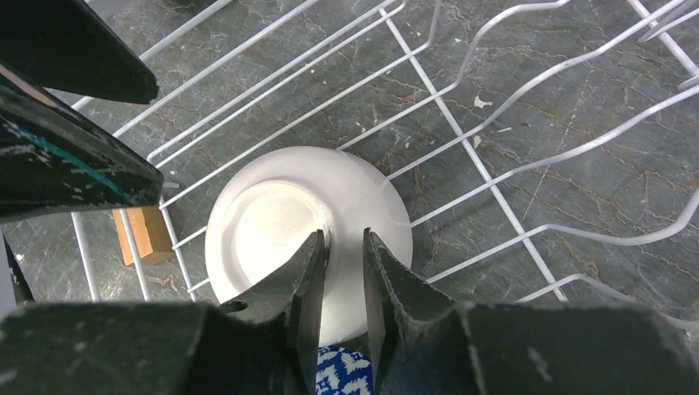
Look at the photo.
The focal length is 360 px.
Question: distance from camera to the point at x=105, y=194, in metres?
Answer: 0.11m

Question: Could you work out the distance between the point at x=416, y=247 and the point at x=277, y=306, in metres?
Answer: 0.15m

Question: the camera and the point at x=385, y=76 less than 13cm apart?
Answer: no

